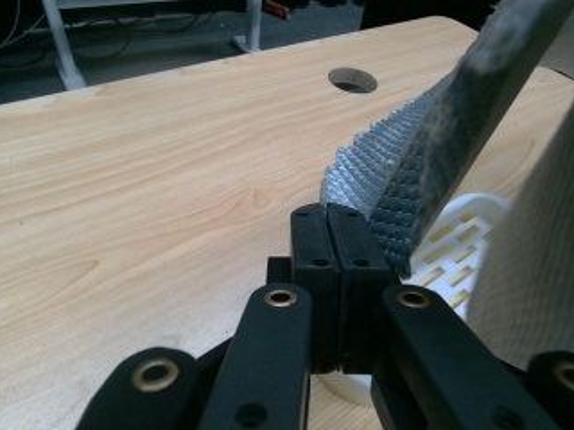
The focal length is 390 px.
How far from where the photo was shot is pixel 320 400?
178mm

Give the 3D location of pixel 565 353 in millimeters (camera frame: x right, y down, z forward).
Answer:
(42, 21, 58)

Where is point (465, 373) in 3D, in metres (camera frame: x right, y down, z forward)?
(0.025, 0.023, 0.055)

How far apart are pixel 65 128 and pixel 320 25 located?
6.584 feet

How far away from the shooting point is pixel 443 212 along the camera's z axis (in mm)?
246

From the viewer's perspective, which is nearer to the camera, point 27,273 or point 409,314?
point 409,314

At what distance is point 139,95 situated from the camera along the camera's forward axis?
0.322 meters

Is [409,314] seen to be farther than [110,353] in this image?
No

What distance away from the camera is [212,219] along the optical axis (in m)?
0.244

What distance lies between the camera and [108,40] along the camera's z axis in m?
1.636

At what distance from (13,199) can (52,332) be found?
9.9 cm

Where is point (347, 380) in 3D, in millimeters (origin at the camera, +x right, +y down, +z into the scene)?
(27, 74, 174)

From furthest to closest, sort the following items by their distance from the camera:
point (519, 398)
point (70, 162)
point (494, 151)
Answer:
point (494, 151) → point (70, 162) → point (519, 398)

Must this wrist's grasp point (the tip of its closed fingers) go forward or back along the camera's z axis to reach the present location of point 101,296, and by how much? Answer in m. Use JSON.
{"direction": "forward", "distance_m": 0.087}

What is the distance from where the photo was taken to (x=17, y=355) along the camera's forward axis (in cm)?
17.5

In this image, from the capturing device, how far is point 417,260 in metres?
0.225

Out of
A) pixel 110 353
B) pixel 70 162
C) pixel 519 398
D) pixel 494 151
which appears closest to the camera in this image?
pixel 519 398

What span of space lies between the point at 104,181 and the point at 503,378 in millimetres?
253

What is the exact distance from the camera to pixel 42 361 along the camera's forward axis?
0.175 meters

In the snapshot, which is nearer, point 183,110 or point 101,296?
point 101,296

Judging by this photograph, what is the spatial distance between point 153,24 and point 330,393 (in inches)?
78.02

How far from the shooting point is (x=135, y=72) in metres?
1.499

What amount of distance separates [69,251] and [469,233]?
0.238 meters

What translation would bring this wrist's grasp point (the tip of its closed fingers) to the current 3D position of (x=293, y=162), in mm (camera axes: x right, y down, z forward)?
(-4, -47, 176)

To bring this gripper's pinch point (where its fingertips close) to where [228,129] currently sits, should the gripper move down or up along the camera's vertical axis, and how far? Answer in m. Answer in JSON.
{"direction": "up", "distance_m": 0.074}

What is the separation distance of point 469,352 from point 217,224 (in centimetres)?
19.6

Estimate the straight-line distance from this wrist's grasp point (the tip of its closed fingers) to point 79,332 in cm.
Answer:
14.0
